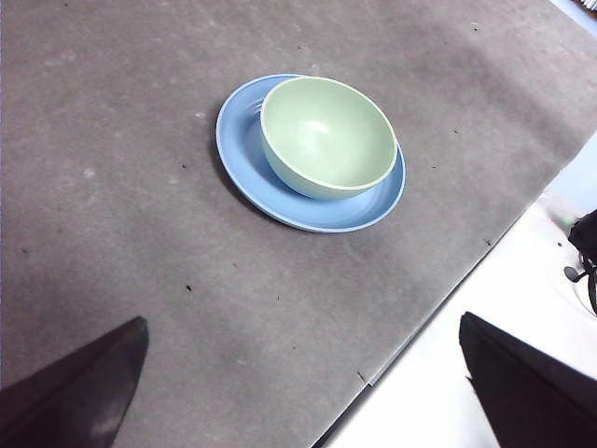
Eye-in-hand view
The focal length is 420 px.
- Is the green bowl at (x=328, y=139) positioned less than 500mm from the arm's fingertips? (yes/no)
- yes
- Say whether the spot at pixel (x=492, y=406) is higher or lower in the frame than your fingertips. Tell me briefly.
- In the frame, the spot at pixel (x=492, y=406) appears lower than the fingertips.
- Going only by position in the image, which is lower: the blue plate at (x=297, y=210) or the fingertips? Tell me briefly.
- The fingertips are lower in the image.
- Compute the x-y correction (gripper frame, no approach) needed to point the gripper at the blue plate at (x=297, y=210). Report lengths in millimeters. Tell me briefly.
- You'd move 9mm to the left and 59mm down.
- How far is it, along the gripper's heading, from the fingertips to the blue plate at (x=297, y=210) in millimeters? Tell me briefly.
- About 282mm.
